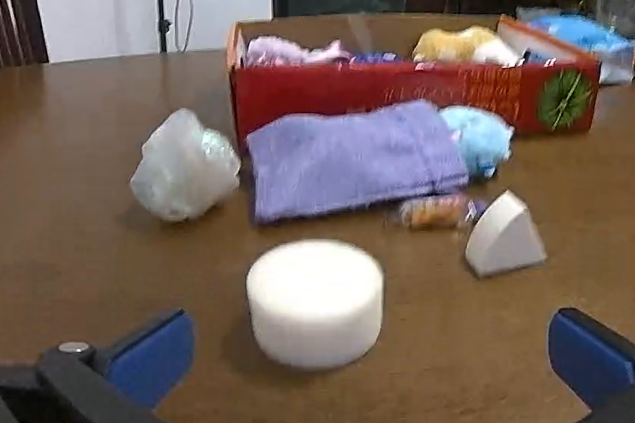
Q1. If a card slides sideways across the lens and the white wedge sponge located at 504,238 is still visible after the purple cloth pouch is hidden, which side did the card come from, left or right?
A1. left

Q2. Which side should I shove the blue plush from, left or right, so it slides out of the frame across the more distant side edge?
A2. right

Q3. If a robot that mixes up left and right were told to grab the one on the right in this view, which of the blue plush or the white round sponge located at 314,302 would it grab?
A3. the white round sponge

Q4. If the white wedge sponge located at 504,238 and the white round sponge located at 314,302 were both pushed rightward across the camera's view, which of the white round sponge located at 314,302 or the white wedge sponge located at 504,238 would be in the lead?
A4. the white wedge sponge

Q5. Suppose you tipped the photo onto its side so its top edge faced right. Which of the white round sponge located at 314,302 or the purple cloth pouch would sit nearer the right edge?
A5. the purple cloth pouch

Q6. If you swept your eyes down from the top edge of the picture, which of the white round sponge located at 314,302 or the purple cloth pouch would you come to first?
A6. the purple cloth pouch

